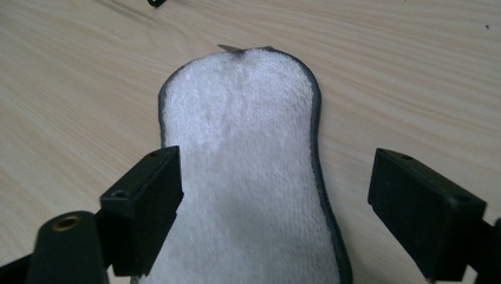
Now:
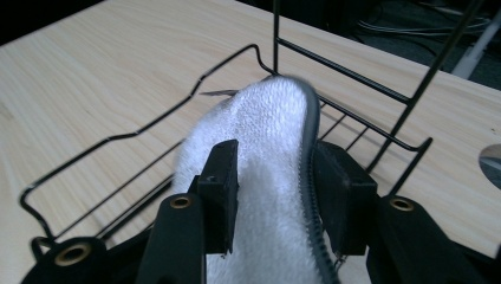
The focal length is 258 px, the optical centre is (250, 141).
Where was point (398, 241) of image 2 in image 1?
on the gripper
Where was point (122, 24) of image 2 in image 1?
out of view
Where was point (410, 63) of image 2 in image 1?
out of view
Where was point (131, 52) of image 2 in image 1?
out of view
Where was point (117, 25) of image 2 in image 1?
out of view
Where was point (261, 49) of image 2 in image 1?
out of view
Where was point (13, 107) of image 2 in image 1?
out of view
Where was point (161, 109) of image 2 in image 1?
out of view
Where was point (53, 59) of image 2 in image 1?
out of view
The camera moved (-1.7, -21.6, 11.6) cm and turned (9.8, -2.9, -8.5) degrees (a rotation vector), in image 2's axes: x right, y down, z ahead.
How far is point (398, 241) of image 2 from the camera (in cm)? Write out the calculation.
Same point in image 1: it moves with the camera, so can't triangulate
Estimated depth: about 5.5 cm
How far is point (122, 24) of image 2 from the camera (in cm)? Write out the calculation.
Same point in image 1: out of view, so can't triangulate
Estimated depth: about 35.9 cm
